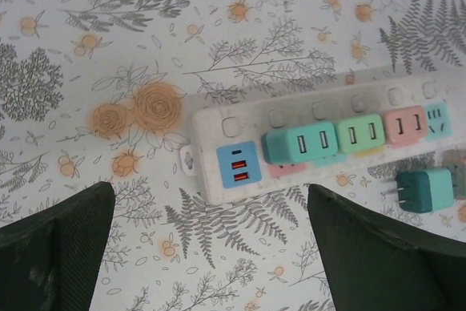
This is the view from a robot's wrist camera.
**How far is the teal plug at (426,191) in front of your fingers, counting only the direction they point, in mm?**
About 87 mm

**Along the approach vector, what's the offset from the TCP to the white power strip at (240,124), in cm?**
About 10 cm

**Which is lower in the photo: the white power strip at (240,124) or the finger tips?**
The finger tips

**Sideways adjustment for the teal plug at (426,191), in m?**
Right by 0.21 m

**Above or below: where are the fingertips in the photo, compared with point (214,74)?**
Below

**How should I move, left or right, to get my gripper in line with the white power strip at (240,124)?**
Right

